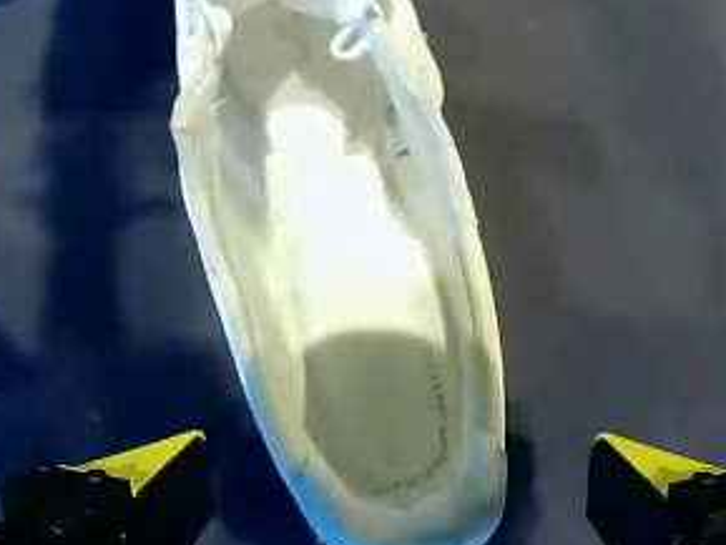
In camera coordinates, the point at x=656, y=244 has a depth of 0.23 m.
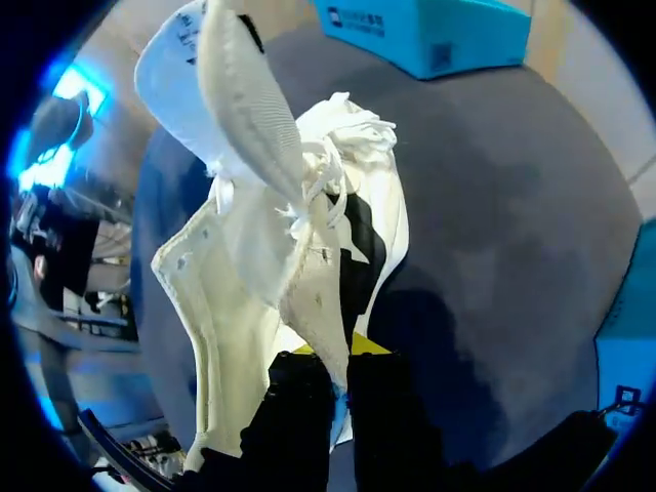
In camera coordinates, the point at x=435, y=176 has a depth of 0.19 m.
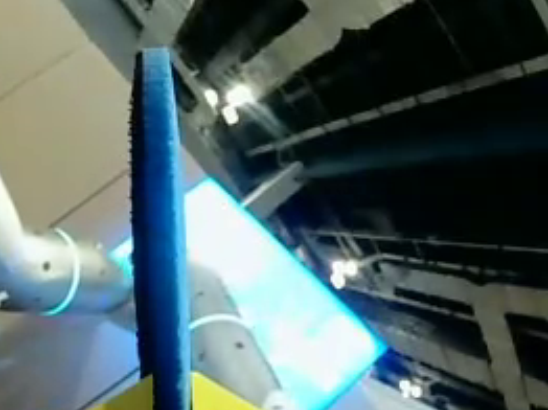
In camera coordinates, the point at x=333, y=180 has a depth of 7.52 m.
